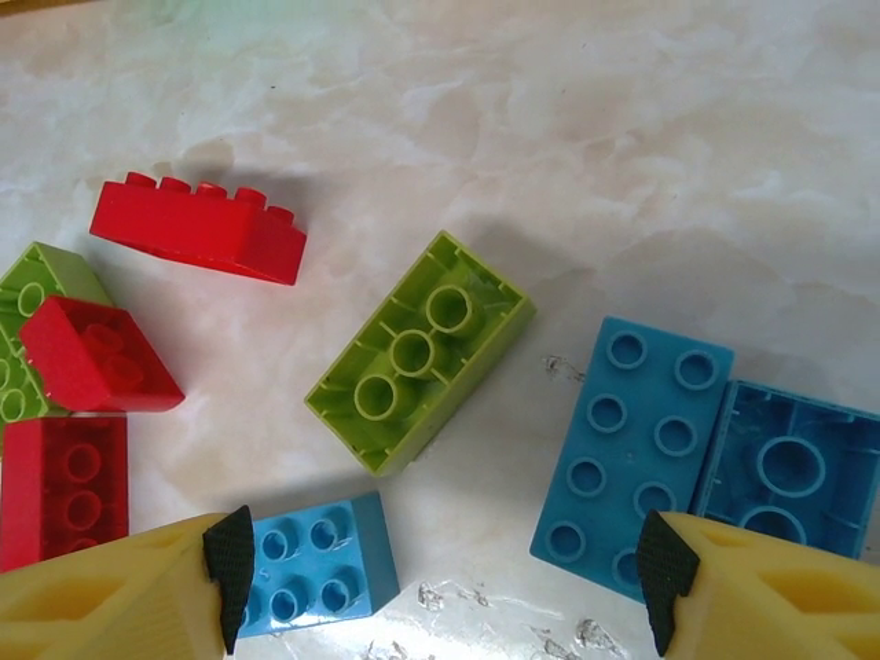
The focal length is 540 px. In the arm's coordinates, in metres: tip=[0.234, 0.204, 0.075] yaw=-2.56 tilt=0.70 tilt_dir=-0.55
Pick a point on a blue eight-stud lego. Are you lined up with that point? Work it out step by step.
Blue eight-stud lego: pixel (633, 454)
Spot straight below the gripper: (519, 496)
Error right in the image ≈ 0.032 m
Error up in the image ≈ 0.012 m
Image right, in the arm's axes = (cos(yaw), sin(yaw)) = (cos(-2.56), sin(-2.56)) = (-0.836, -0.549)
Image up, in the arm's axes = (-sin(yaw), cos(yaw)) = (0.549, -0.836)
Move = error right × image right + error up × image up = 0.032 × (-0.836, -0.549) + 0.012 × (0.549, -0.836) = (-0.020, -0.028) m
Goal = tip + move = (0.234, 0.204) + (-0.020, -0.028) = (0.214, 0.176) m
Length of the move = √((-0.020)² + (-0.028)²) = 0.034 m
Lined up (within 0.02 m)? 0.034 ≥ 0.02, so no
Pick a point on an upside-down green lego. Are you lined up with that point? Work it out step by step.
Upside-down green lego: pixel (418, 351)
Spot straight below the gripper: (519, 496)
Error right in the image ≈ -0.025 m
Error up in the image ≈ 0.042 m
Image right, in the arm's axes = (cos(yaw), sin(yaw)) = (cos(-2.56), sin(-2.56)) = (-0.836, -0.549)
Image up, in the arm's axes = (-sin(yaw), cos(yaw)) = (0.549, -0.836)
Move = error right × image right + error up × image up = -0.025 × (-0.836, -0.549) + 0.042 × (0.549, -0.836) = (0.044, -0.021) m
Goal = tip + move = (0.234, 0.204) + (0.044, -0.021) = (0.278, 0.183) m
Length of the move = √(0.044² + (-0.021)²) = 0.049 m
Lined up (within 0.02 m)? 0.049 ≥ 0.02, so no
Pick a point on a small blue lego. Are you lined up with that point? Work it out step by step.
Small blue lego: pixel (314, 561)
Spot straight below the gripper: (519, 496)
Error right in the image ≈ -0.056 m
Error up in the image ≈ -0.018 m
Image right, in the arm's axes = (cos(yaw), sin(yaw)) = (cos(-2.56), sin(-2.56)) = (-0.836, -0.549)
Image up, in the arm's axes = (-sin(yaw), cos(yaw)) = (0.549, -0.836)
Move = error right × image right + error up × image up = -0.056 × (-0.836, -0.549) + (-0.018) × (0.549, -0.836) = (0.037, 0.046) m
Goal = tip + move = (0.234, 0.204) + (0.037, 0.046) = (0.271, 0.250) m
Length of the move = √(0.037² + 0.046²) = 0.059 m
Lined up (within 0.02 m)? 0.059 ≥ 0.02, so no
